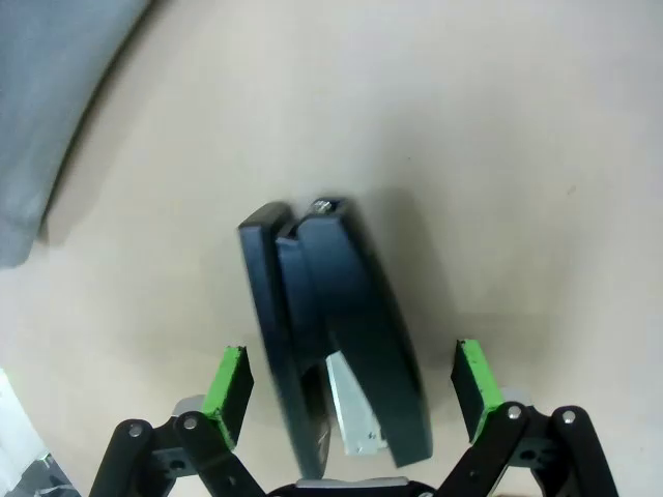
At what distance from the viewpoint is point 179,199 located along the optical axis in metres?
0.14

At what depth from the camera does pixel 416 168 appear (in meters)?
0.12

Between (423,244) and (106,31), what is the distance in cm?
14.2

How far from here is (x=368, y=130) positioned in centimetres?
12.2

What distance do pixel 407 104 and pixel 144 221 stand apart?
11.6cm

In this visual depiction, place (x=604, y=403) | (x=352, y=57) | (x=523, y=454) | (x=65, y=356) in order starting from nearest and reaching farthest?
(x=523, y=454)
(x=352, y=57)
(x=604, y=403)
(x=65, y=356)

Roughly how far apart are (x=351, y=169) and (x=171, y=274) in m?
0.09

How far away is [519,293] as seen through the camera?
13.3cm

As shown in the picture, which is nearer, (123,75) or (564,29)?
(564,29)

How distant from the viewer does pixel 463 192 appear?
12.4 cm

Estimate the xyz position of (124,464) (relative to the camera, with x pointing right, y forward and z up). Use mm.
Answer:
(-57, 80, -57)

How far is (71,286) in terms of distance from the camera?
16.7 centimetres

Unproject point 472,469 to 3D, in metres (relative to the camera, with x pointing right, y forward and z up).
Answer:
(0.035, 0.078, -0.054)

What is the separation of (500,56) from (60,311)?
24.9 cm

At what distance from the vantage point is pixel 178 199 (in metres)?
0.14

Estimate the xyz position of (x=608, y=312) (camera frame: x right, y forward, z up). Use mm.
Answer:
(121, 129, -25)

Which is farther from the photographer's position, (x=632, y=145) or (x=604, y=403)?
(x=604, y=403)

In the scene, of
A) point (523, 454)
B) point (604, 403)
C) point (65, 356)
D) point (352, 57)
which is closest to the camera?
point (523, 454)

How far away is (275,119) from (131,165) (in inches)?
2.63

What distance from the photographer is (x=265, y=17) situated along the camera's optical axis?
11.3 cm

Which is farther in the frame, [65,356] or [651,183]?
[65,356]

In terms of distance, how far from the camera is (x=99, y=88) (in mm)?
129

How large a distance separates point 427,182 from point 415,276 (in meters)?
0.04
